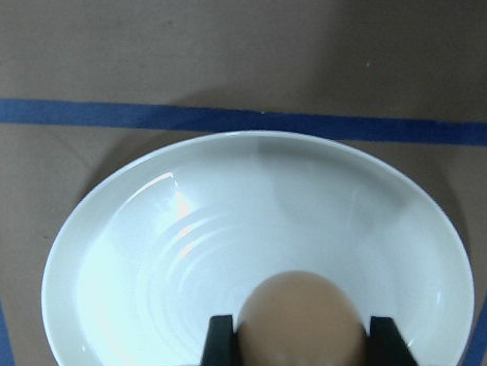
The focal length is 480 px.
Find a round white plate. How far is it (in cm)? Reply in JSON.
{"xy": [165, 250], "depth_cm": 20.4}
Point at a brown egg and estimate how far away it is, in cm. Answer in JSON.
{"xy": [301, 329], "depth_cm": 13.5}
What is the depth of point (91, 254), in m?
0.203
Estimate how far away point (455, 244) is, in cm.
19.0
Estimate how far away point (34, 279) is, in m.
0.220
